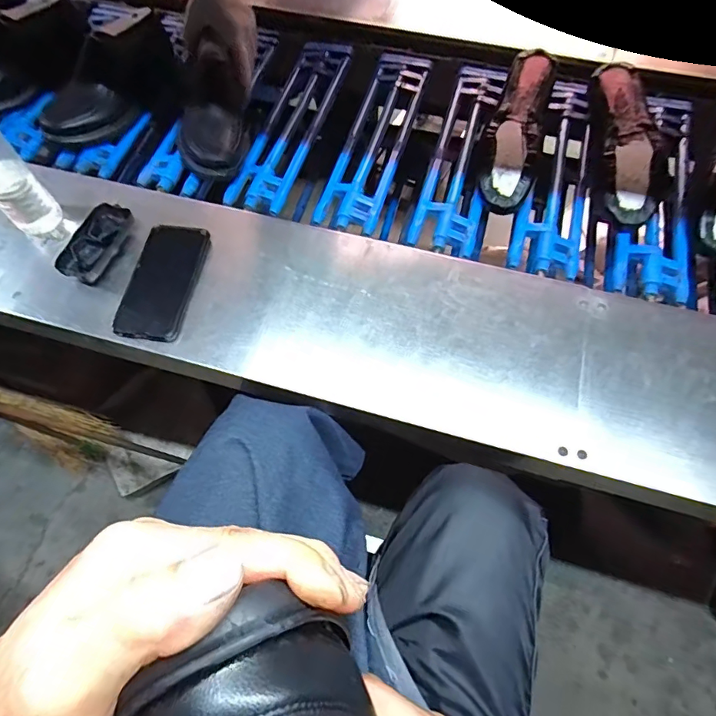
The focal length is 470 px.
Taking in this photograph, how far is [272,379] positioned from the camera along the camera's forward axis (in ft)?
1.78

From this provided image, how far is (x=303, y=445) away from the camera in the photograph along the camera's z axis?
485mm

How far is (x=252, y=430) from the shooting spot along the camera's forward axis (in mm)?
468

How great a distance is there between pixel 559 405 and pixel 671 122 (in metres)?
0.59

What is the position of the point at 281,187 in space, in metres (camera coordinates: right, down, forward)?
(-0.118, -0.262, 0.726)

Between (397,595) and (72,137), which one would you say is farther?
(72,137)

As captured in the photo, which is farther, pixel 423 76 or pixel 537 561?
pixel 423 76

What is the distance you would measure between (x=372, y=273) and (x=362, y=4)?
0.82 m

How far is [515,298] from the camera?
0.58 metres

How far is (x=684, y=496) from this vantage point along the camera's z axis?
48.3cm

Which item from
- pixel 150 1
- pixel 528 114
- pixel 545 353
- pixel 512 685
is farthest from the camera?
pixel 150 1

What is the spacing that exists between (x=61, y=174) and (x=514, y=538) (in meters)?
0.82

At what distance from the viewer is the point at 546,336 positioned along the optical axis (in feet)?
1.84

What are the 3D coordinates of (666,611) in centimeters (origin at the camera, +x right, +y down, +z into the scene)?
(73.2, 60.1, 111.7)

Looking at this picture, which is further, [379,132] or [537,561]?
[379,132]

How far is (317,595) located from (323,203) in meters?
0.64

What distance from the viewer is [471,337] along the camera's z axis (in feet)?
1.83

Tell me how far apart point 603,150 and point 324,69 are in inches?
19.83

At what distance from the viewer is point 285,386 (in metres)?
0.54

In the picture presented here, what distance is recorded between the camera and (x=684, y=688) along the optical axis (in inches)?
43.50

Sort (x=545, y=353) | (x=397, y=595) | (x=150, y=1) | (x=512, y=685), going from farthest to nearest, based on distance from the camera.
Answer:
(x=150, y=1) > (x=545, y=353) > (x=397, y=595) > (x=512, y=685)

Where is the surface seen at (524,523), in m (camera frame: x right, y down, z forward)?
(0.157, 0.156, 0.444)

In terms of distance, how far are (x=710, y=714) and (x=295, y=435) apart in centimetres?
127.2
